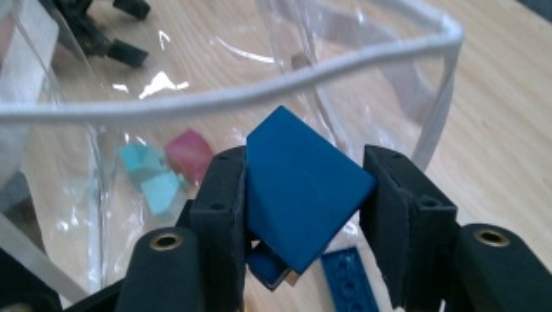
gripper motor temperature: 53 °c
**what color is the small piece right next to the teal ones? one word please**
pink

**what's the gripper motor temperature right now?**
53 °c

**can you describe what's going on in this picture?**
a black two-fingered gripper is holding a dark blue block up close to the camera. behind it is a clear plastic bag or container with a pale grey rim, with teal and pinkish-red pieces visible through it. everything is over a light wood-look surface, and another dark blue piece with studs is near the bottom.

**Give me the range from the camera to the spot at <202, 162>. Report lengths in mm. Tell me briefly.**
337 mm or so.

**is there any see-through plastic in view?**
yes, there's clear plastic with a pale rim.

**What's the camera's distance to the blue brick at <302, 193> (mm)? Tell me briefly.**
88 mm.

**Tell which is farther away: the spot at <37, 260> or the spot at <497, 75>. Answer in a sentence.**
The spot at <497, 75> is further.

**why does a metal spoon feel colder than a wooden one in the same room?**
metal conducts heat away from your hand faster than wood does.

